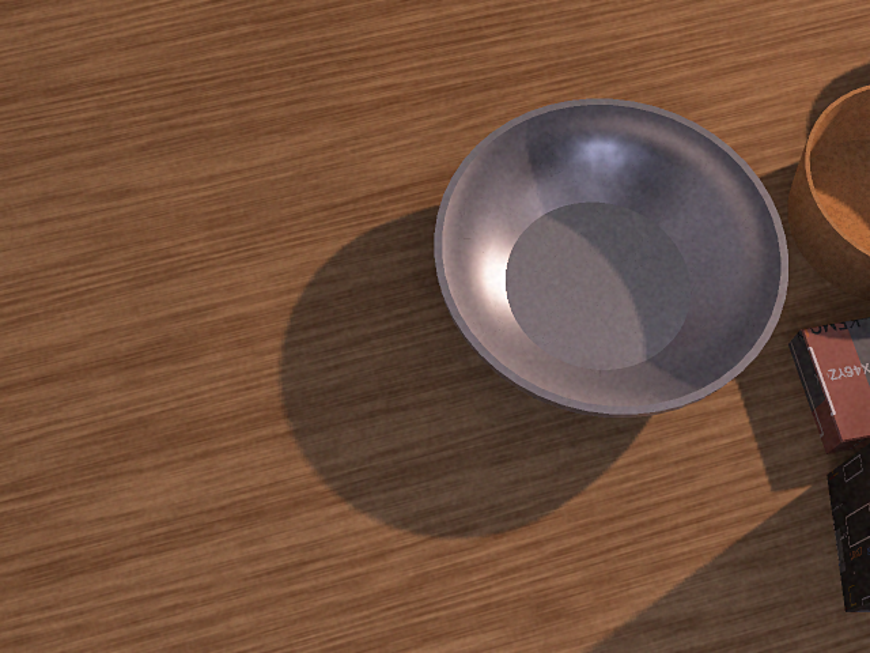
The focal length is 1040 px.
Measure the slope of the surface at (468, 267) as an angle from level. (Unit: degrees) 43 deg
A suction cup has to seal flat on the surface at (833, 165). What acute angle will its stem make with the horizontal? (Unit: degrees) 90 deg
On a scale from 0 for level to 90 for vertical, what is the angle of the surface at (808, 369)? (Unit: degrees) 89 deg
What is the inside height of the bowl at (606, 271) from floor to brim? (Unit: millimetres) 40 mm
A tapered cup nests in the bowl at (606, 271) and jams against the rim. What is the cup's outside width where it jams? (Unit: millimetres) 158 mm
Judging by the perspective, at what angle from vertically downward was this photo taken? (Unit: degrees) 23 deg
